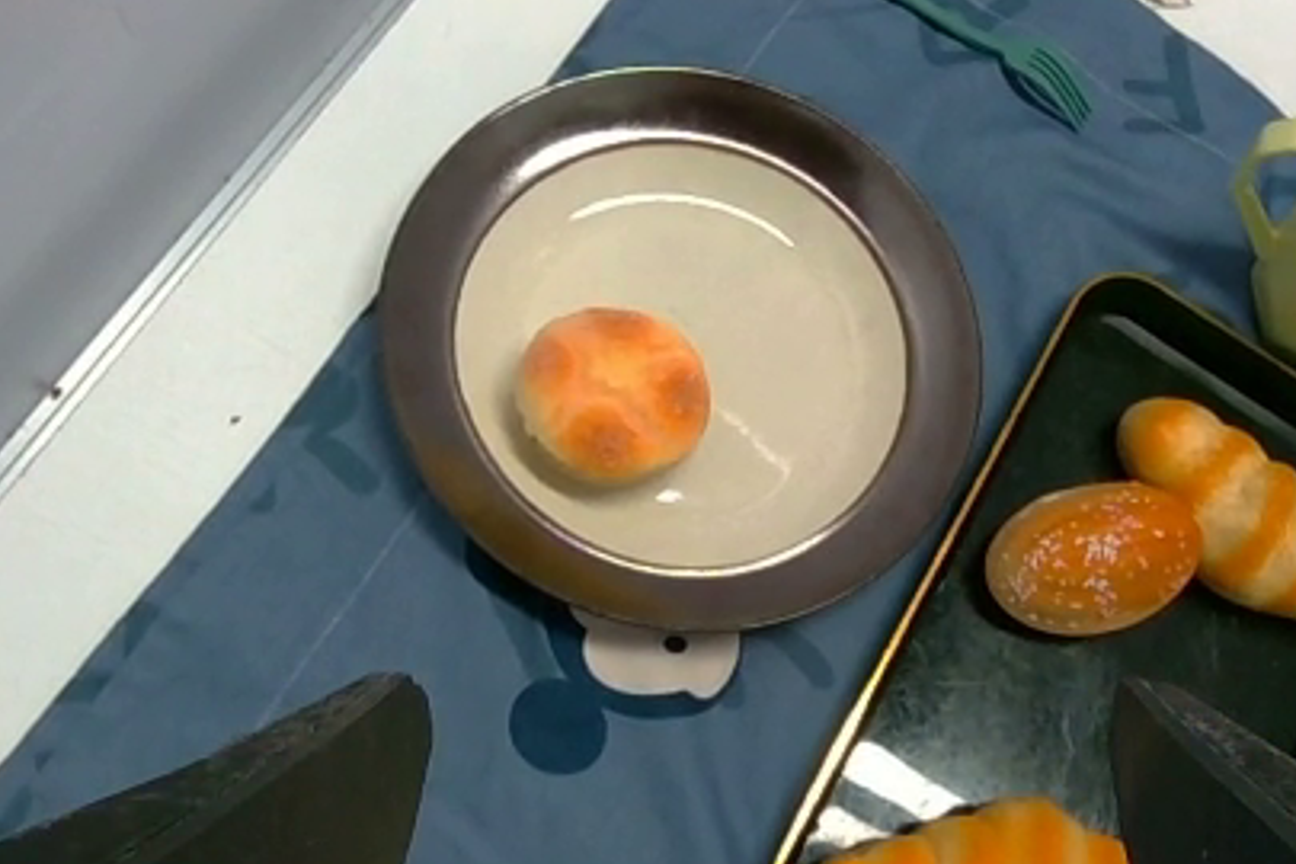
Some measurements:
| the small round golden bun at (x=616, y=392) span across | 7 cm |
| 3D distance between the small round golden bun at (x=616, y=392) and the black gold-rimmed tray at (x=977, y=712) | 18 cm |
